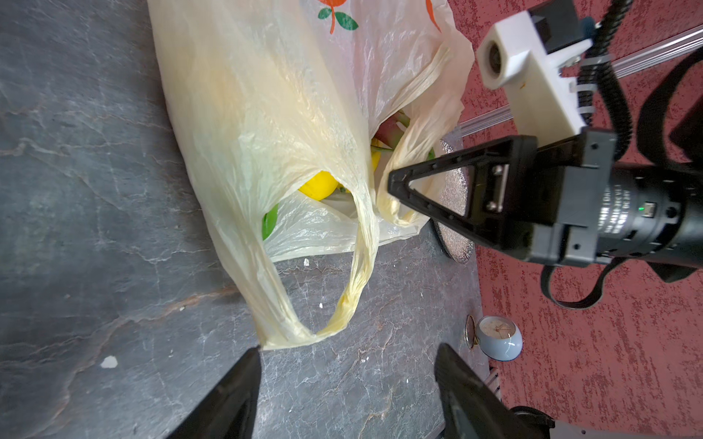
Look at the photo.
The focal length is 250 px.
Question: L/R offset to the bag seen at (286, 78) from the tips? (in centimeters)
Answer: Estimate: 3.6 cm to the left.

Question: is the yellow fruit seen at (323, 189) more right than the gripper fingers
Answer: no

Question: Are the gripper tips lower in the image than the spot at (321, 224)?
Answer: Yes.

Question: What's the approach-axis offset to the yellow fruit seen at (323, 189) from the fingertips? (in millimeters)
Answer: 143 mm or so.

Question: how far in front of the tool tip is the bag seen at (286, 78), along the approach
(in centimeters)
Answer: I'd say 10.0 cm.

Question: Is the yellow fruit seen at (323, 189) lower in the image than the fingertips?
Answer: No.

